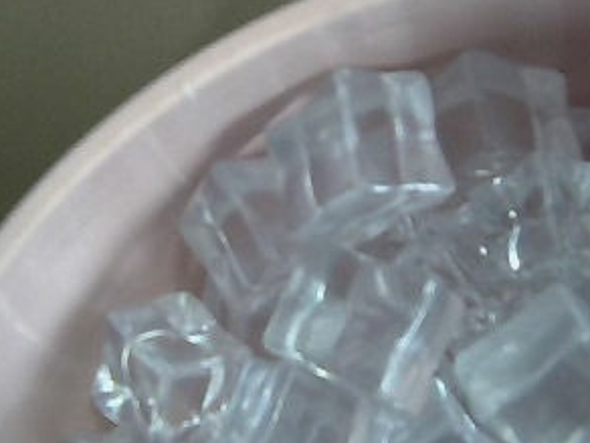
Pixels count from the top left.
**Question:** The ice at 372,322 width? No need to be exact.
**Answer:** 0.03 meters.

